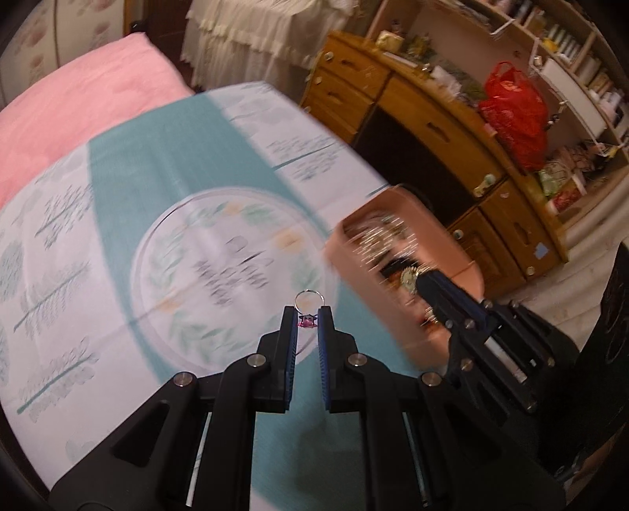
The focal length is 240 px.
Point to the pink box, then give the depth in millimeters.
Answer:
(408, 204), 285 millimeters

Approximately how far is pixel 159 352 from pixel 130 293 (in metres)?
0.063

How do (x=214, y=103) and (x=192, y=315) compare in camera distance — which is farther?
(x=214, y=103)

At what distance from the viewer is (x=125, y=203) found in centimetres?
22.0

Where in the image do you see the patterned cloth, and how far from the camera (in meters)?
(165, 165), 0.259 meters

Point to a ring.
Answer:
[309,301]

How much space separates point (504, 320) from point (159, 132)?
44.5 centimetres

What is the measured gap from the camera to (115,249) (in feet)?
0.638

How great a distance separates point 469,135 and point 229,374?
821 mm

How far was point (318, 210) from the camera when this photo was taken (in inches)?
11.33

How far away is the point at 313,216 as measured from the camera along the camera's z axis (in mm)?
281

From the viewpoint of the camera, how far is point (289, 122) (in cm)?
36.4

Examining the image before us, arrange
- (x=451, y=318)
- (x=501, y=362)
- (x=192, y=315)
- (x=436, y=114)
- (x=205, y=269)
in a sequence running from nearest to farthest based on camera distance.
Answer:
(x=501, y=362) → (x=451, y=318) → (x=192, y=315) → (x=205, y=269) → (x=436, y=114)

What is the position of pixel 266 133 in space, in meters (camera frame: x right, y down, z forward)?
(-0.063, -0.173, 0.334)

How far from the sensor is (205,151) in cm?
28.7

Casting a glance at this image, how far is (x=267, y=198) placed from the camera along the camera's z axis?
0.276 m

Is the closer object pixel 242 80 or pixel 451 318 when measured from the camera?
pixel 451 318

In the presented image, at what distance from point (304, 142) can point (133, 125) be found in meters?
0.286

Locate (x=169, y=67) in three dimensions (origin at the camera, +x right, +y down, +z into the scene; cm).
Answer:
(-54.8, -71.5, 63.4)

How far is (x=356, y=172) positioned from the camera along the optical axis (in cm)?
34.5
